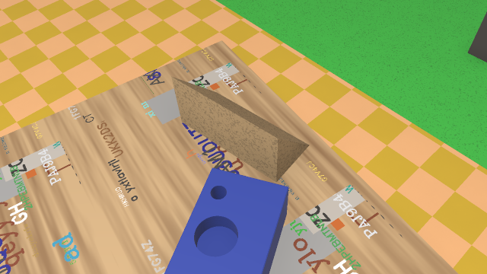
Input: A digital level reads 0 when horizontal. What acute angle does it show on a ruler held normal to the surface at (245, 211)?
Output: 90°
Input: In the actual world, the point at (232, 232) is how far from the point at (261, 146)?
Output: 6 centimetres
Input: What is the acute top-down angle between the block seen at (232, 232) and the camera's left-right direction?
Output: 72°
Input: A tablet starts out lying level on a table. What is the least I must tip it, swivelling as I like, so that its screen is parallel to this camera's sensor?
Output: 39°
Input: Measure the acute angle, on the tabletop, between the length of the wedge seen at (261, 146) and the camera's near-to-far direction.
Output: 48°
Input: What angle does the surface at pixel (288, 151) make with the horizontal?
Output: 90°
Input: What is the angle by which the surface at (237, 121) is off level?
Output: 89°
